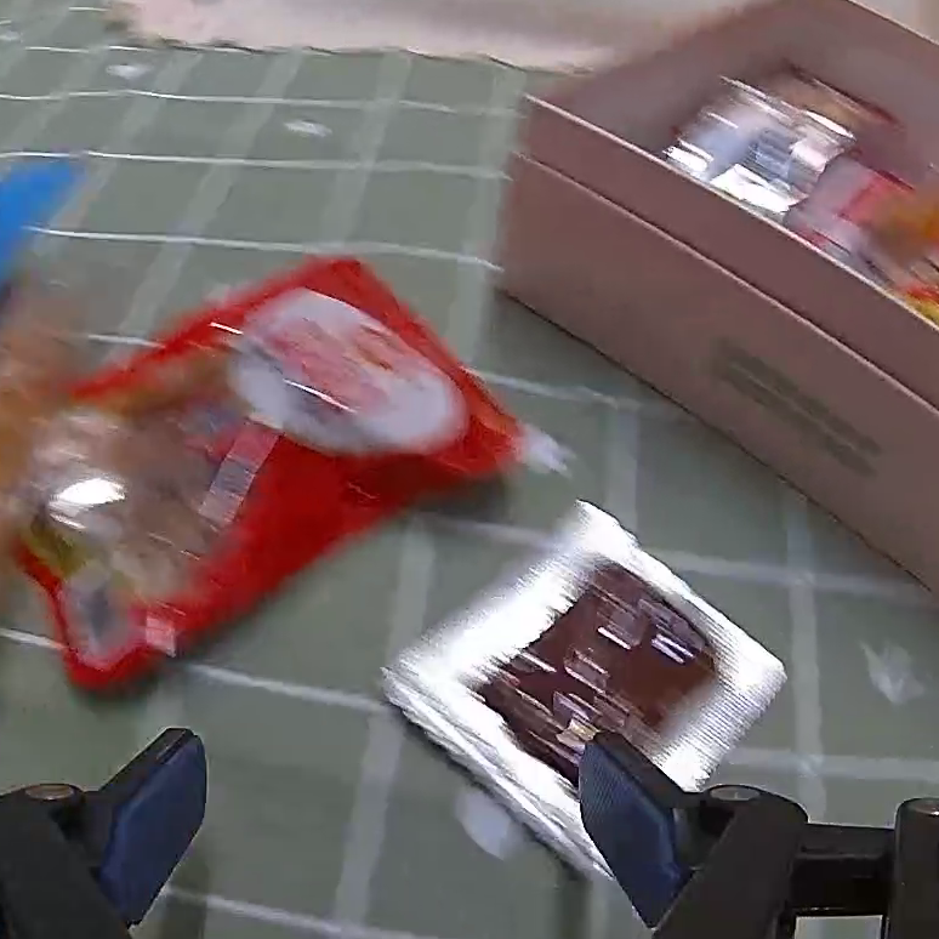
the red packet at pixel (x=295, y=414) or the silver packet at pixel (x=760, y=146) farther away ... The silver packet
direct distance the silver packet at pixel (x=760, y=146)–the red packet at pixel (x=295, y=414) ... 18.7 centimetres
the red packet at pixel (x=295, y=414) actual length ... 12.1 centimetres
